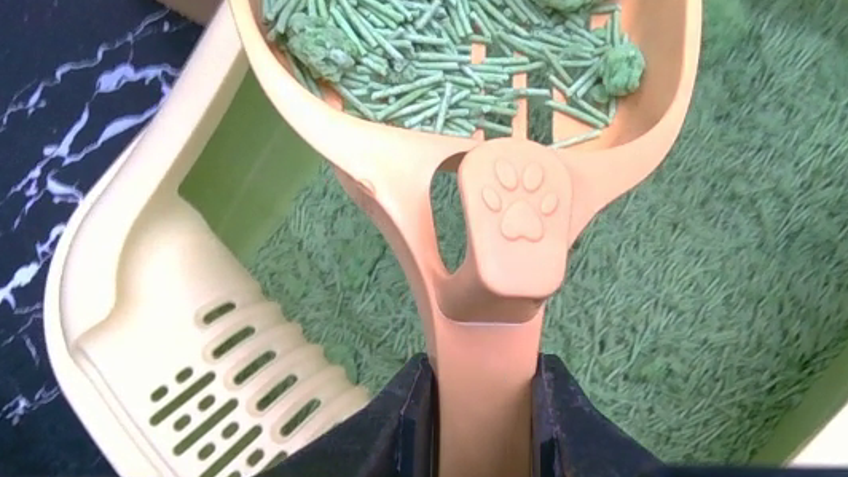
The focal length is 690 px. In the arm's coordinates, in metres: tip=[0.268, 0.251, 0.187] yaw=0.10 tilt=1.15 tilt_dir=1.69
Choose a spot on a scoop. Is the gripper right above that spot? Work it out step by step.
Scoop: pixel (536, 189)
Where the gripper would land: (484, 369)
Error right in the picture ≈ 0.012 m
Error up in the picture ≈ 0.023 m
Picture right, in the arm's axes = (cos(yaw), sin(yaw)) = (cos(0.10), sin(0.10)) = (0.995, 0.100)
Picture up, in the arm's axes = (-sin(yaw), cos(yaw)) = (-0.100, 0.995)
Move = error right × picture right + error up × picture up = 0.012 × (0.995, 0.100) + 0.023 × (-0.100, 0.995) = (0.010, 0.024) m
Target = tip + move = (0.268, 0.251) + (0.010, 0.024) = (0.278, 0.275) m
Length of the move = √(0.010² + 0.024²) = 0.026 m
Lined up (within 0.02 m)? 0.026 ≥ 0.02, so no
